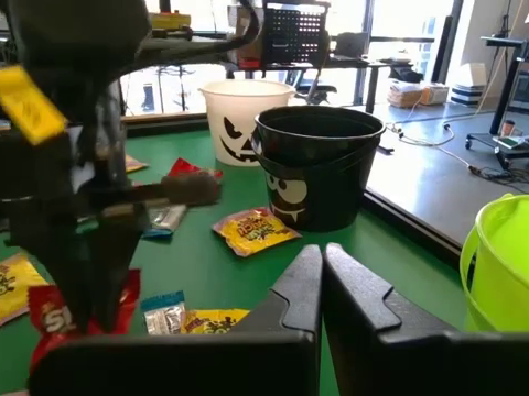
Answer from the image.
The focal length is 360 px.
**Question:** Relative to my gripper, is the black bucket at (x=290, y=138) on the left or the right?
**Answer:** left

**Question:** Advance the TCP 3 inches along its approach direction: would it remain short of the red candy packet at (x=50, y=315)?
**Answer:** yes

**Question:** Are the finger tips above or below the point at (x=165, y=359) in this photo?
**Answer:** above

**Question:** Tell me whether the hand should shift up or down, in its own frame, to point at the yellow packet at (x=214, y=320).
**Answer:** down

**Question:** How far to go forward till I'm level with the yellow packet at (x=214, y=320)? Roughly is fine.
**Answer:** 5 inches

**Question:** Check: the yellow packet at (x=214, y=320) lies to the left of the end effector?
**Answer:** yes

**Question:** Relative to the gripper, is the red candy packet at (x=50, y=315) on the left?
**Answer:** yes

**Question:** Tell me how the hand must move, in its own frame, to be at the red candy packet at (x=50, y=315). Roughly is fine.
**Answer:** 7 inches to the left / 4 inches down / 4 inches forward

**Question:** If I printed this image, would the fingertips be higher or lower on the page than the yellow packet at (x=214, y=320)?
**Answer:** higher

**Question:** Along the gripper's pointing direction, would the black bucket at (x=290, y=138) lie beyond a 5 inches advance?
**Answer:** yes

